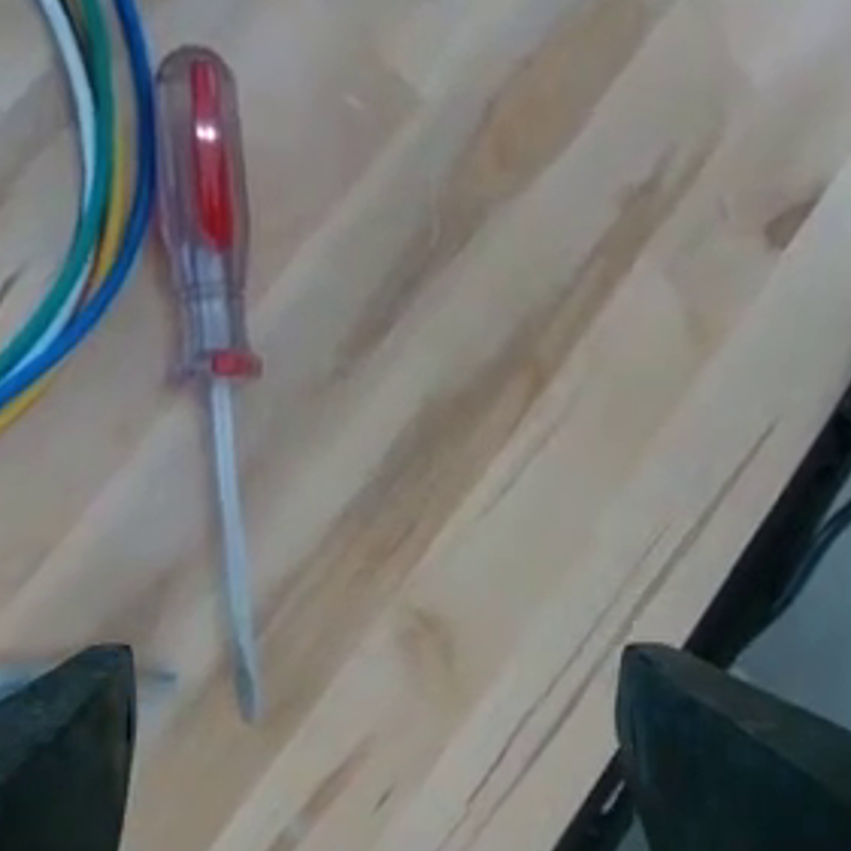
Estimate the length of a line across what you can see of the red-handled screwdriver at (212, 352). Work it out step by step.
Actual size: about 19.0 cm
Edge pixels: (190, 46), (239, 710)
Size in pixels = sqrt((239 - 190)^2 + (710 - 46)^2) = 666 px
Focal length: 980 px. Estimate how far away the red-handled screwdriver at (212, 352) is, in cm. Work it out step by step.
Depth = focal length * actual size / size in pixels = 980 * 19.0 / 666 = 28.0 cm
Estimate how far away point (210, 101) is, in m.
0.267
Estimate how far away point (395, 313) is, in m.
0.308
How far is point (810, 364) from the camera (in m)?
0.356
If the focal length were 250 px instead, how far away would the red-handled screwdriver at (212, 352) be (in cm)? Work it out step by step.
Depth = focal length * actual size / size in pixels = 250 * 19.0 / 666 = 7.1 cm
